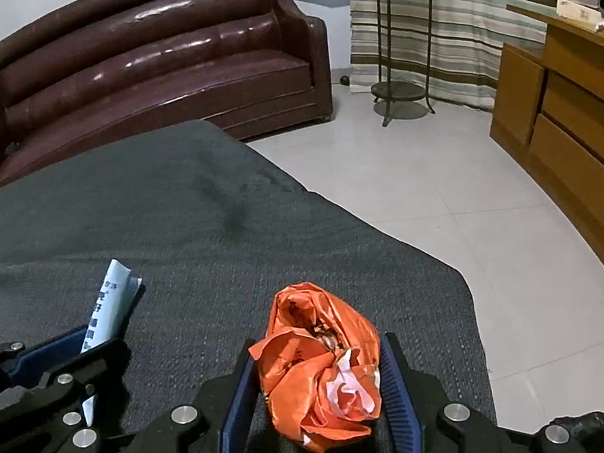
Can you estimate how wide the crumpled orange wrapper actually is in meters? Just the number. 0.04
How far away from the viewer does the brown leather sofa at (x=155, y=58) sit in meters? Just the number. 1.44
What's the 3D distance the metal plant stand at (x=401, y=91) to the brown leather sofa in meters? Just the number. 1.30
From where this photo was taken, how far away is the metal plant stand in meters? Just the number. 1.57
